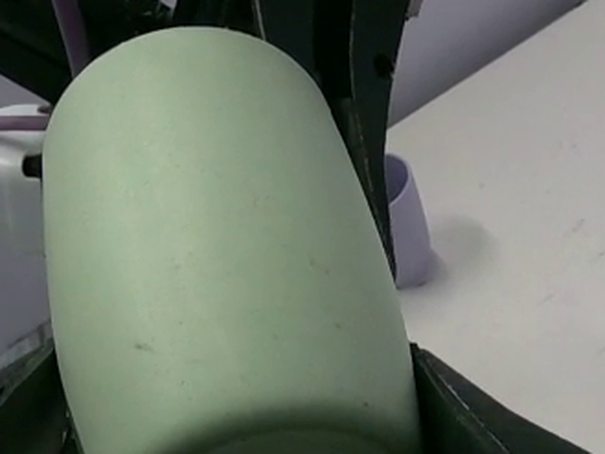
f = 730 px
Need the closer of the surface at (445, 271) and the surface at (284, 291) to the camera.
surface at (284, 291)
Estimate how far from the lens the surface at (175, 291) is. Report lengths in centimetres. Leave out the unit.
11.3
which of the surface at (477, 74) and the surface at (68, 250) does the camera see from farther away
surface at (477, 74)
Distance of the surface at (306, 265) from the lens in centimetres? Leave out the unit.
11.8
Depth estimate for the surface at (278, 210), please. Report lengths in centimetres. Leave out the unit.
12.5
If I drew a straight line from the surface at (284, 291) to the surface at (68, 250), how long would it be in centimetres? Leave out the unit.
4.4
